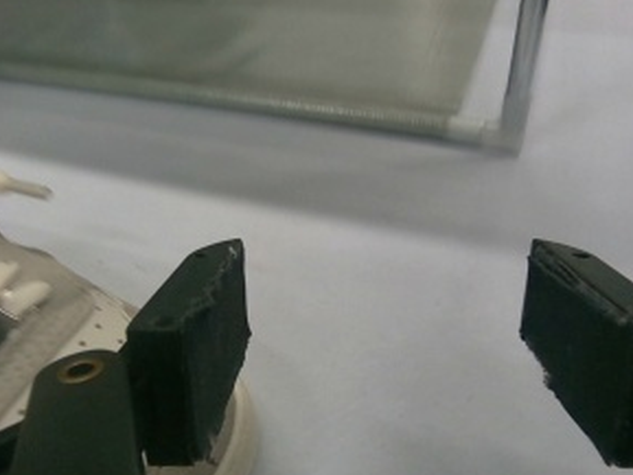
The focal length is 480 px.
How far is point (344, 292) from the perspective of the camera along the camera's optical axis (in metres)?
0.17

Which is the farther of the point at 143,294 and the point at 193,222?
the point at 193,222

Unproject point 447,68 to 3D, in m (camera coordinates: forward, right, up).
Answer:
(0.263, 0.074, 0.094)

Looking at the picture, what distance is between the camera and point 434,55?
0.27 m

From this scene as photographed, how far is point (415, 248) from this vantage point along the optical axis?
7.22 inches

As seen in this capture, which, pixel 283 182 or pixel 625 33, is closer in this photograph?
pixel 283 182

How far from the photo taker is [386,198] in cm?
20.3

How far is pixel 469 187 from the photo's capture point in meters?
0.20

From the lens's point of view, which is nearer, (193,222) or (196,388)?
(196,388)

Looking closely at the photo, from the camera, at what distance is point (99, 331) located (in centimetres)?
12.2

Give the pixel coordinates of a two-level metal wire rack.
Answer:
(244, 49)

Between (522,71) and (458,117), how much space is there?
0.04 m

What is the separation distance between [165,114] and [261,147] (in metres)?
0.07

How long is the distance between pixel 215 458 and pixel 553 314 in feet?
0.28

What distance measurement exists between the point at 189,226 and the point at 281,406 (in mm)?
93

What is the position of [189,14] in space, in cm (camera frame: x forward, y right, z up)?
(35.0, -9.1, 16.1)

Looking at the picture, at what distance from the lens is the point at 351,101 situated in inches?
9.80

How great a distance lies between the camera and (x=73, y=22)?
36.3 cm
